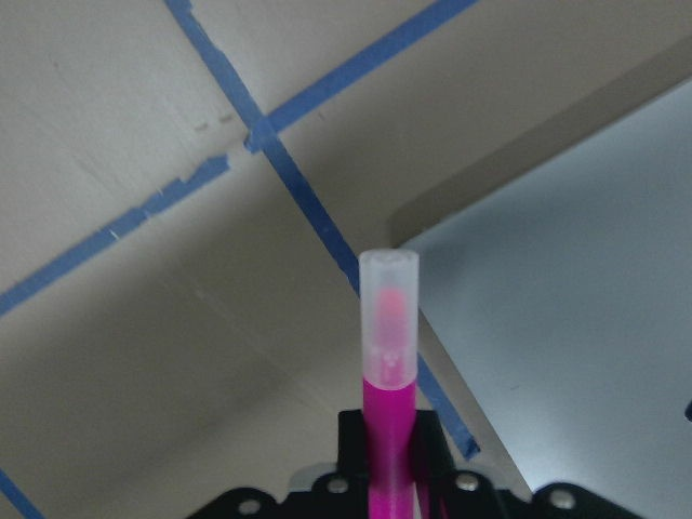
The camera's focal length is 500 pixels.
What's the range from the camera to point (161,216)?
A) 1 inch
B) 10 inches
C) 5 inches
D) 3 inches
B
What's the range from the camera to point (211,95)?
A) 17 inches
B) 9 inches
B
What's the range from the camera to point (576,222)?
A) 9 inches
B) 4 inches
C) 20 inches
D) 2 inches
A
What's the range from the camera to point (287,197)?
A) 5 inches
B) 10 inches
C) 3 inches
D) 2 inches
B
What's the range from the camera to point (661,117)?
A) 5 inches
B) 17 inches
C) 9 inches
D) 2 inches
C
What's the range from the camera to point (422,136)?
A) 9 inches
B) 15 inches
A
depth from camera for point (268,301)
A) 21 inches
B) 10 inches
B
